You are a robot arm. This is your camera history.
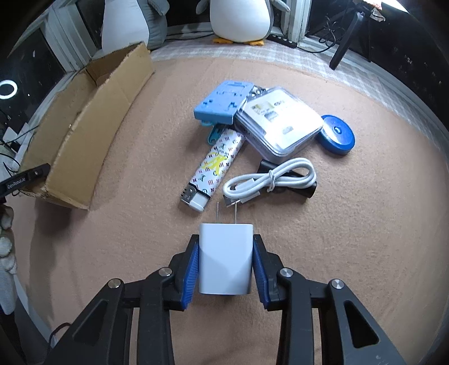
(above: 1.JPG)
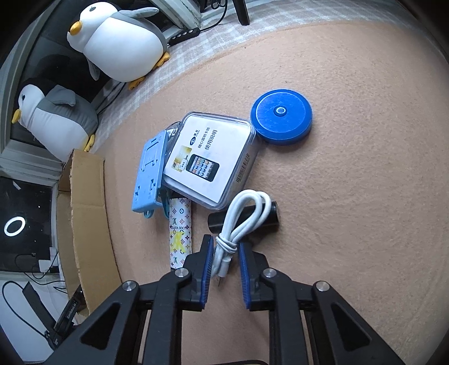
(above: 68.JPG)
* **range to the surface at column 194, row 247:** 15 centimetres
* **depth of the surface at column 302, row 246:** 11 centimetres
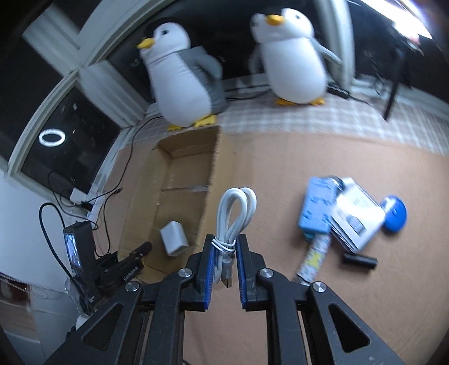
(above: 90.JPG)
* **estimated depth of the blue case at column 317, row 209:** 19 centimetres
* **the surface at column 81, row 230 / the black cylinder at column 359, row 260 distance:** 35 centimetres
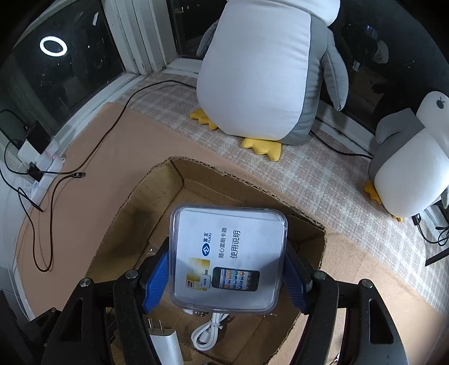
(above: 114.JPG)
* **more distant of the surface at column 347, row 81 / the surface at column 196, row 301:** the surface at column 347, row 81
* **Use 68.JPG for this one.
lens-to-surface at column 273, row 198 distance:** 13 centimetres
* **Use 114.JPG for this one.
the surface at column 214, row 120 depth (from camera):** 23 centimetres
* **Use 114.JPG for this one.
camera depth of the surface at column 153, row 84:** 34 centimetres
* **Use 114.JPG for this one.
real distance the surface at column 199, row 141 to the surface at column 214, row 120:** 4 centimetres
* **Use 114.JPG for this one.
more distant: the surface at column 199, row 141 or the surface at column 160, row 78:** the surface at column 160, row 78
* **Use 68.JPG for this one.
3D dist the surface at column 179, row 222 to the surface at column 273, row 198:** 8 centimetres
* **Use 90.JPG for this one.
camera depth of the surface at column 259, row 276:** 7 centimetres
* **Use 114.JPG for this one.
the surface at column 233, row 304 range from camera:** 9 centimetres
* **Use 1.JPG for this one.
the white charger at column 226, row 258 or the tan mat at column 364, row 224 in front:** the white charger
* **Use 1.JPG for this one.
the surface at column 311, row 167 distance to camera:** 12 centimetres
